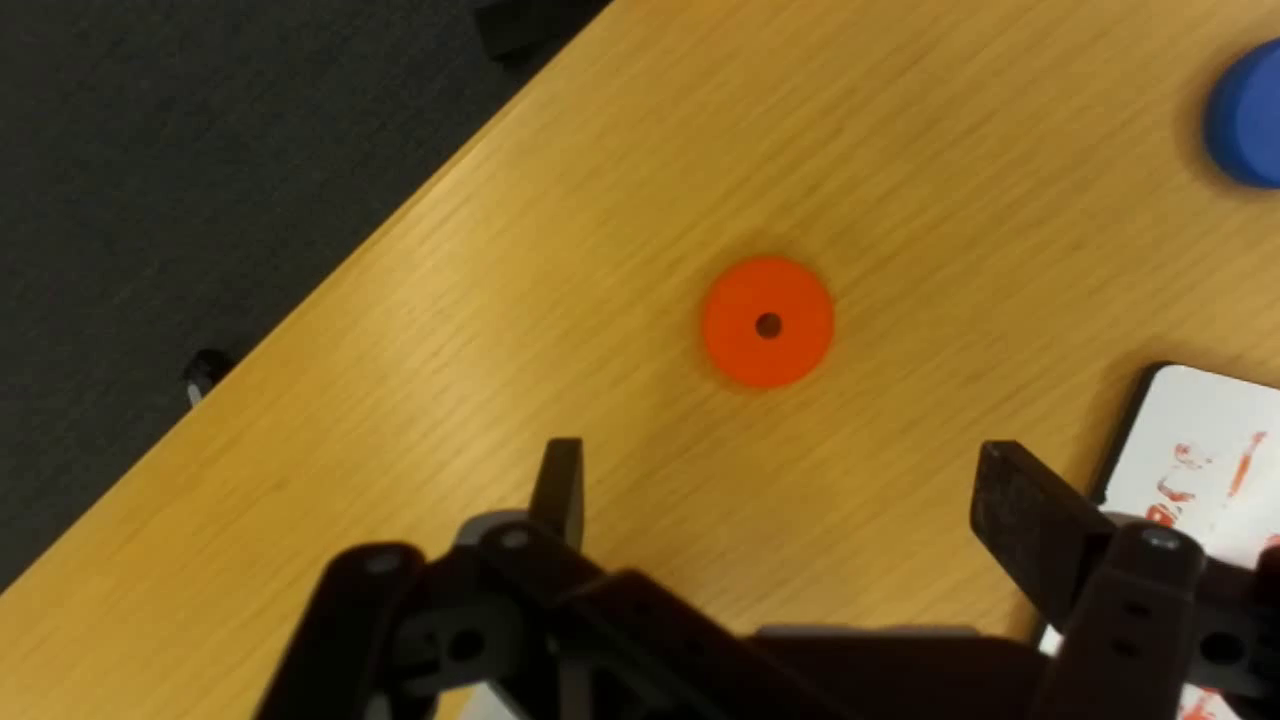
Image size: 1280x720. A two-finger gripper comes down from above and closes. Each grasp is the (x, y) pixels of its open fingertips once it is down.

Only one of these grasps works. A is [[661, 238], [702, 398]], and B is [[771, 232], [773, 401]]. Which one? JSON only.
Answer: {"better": "B", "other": "slips"}

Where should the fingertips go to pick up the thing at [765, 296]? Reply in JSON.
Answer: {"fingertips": [[682, 375], [852, 261]]}

